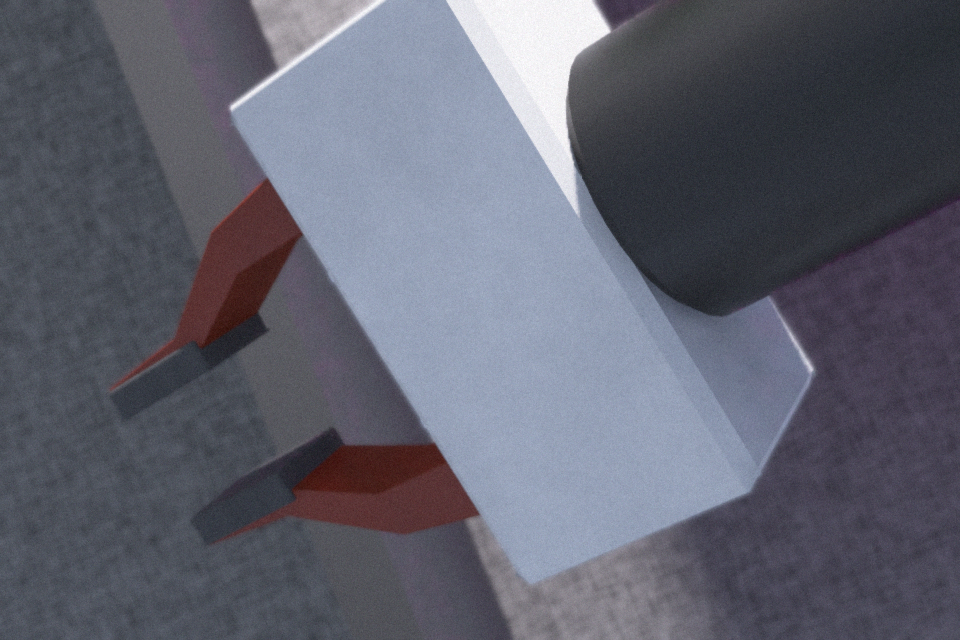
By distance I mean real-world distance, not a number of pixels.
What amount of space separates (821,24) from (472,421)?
0.327 ft

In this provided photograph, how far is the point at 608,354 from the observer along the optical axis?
27.6 cm

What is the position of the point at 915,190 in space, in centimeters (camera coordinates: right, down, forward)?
(7.1, -2.1, 25.1)

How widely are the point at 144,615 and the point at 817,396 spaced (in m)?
0.607

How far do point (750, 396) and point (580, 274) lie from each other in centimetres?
4.2

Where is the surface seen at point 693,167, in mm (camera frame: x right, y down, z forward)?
(36, -25, 256)

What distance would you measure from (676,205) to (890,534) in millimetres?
1120

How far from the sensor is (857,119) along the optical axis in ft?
0.797

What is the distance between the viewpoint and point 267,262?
1.091 feet

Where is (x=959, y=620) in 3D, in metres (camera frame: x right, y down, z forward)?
(0.410, 0.257, 1.308)

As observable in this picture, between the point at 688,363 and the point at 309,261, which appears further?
the point at 309,261

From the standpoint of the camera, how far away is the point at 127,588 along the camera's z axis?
1310 mm

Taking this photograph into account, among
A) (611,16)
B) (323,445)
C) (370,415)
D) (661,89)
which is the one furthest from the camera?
(611,16)

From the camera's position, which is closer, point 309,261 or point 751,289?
point 751,289

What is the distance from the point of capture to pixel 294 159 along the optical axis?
28.8 centimetres

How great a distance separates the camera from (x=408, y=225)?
0.929 ft

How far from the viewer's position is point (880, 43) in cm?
23.7

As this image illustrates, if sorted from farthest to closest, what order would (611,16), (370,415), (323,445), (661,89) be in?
(611,16) → (370,415) → (323,445) → (661,89)

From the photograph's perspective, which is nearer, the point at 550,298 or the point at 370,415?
the point at 550,298

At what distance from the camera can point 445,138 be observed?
27.4 centimetres

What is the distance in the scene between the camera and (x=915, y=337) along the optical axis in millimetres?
1326

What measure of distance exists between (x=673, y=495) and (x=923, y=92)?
8.6cm

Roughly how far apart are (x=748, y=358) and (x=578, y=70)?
6.4 cm
